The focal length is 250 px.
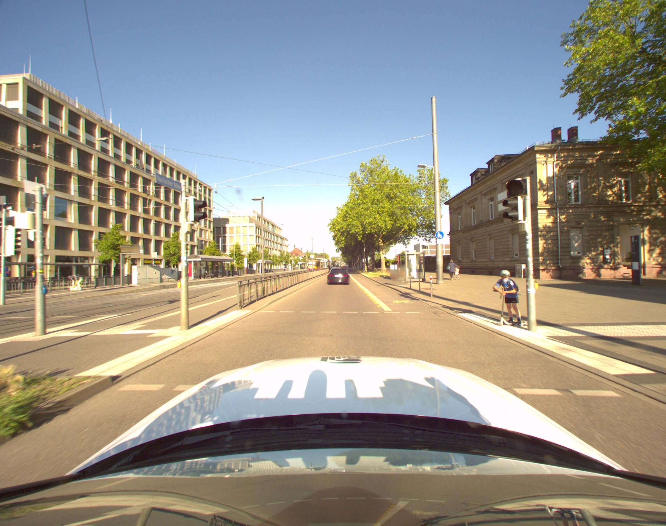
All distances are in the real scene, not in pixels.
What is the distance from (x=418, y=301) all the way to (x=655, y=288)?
12.1m

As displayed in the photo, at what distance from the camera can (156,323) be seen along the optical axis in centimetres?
675

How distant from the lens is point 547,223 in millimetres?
18446

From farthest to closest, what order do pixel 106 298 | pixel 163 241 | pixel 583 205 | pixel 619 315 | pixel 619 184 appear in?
pixel 163 241 → pixel 619 184 → pixel 583 205 → pixel 106 298 → pixel 619 315

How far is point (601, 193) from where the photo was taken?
60.3 ft

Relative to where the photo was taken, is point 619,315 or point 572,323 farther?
point 619,315

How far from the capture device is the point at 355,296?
40.7ft

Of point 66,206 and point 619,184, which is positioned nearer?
point 619,184

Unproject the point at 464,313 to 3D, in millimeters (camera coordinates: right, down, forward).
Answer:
(3958, 1597, 7783)

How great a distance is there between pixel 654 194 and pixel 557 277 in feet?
30.3

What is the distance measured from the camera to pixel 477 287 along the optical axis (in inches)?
585

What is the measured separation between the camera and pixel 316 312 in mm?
8093

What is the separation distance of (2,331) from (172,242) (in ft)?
142

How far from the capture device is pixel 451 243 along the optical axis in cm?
3410

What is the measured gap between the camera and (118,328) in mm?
6297

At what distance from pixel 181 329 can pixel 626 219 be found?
27.9m

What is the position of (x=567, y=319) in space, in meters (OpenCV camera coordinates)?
(6.19, 1.53, 6.71)

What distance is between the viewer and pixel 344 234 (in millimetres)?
36911

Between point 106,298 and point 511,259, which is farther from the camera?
point 511,259

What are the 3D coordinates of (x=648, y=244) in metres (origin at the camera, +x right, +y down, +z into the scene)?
(22.57, -1.25, 18.09)

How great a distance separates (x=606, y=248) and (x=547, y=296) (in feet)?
43.3

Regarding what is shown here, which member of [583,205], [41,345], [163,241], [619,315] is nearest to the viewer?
[41,345]

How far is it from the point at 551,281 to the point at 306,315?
17475 millimetres
